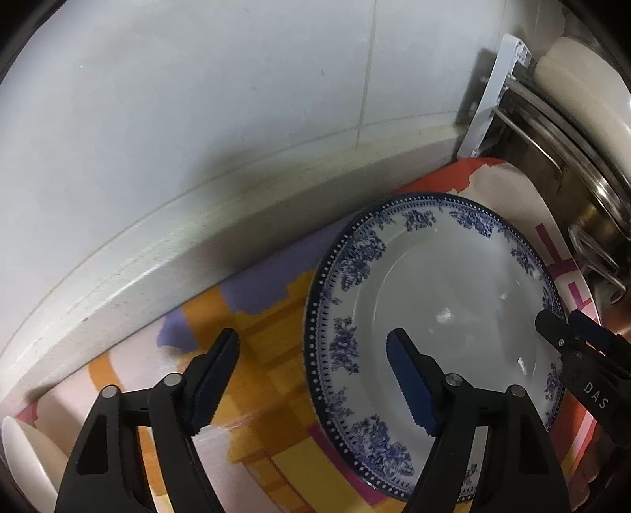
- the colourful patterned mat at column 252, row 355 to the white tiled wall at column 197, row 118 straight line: 11.4 cm
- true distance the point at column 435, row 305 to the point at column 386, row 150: 10.7 cm
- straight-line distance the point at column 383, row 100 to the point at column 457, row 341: 15.5 cm
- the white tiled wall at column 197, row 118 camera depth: 7.5 cm
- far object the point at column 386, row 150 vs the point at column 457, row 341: the point at column 386, row 150
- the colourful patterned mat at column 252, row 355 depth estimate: 11.8 cm
